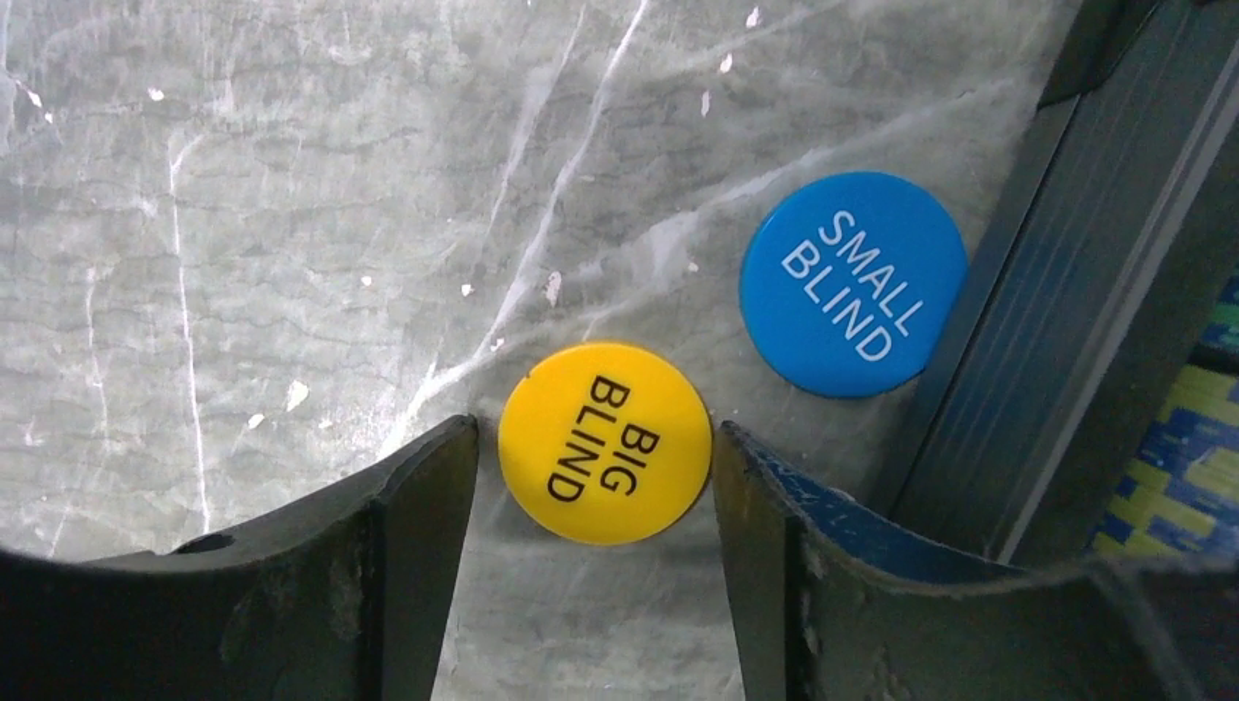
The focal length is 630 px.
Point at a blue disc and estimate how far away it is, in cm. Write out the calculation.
Location: (854, 269)
Edges: (803, 387), (893, 176)
Size in the image = √((893 - 803)² + (387 - 176)²) = 229 px
Real size ≈ 5.0 cm
Distance = focal length × real size / size in the image = 630 × 5.0 / 229 = 13.8 cm
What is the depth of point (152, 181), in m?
0.141
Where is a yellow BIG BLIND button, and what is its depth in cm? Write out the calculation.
Location: (604, 424)
Edges: (604, 343), (604, 544)
Size in the image = 544 - 343 = 201 px
Real size ≈ 4.8 cm
Distance = focal length × real size / size in the image = 630 × 4.8 / 201 = 15.0 cm
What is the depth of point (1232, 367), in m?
0.091
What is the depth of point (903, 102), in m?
0.136
